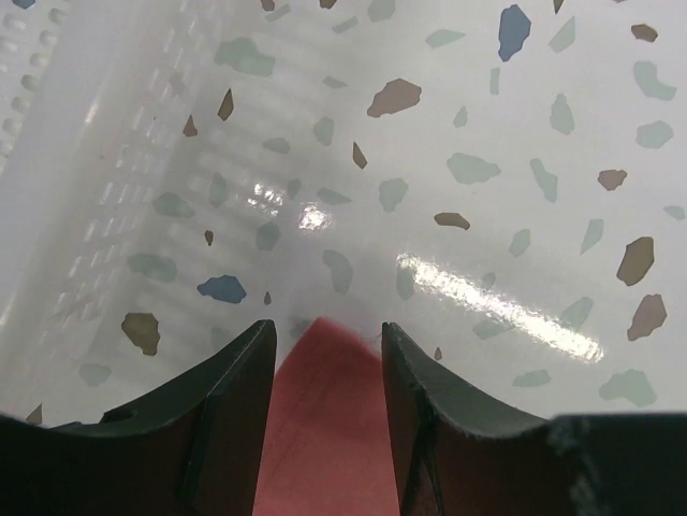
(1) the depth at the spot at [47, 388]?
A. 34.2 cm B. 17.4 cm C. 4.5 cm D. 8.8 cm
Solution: B. 17.4 cm
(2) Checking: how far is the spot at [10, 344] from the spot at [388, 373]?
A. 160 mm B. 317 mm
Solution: A. 160 mm
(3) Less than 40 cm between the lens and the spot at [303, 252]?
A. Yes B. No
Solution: A. Yes
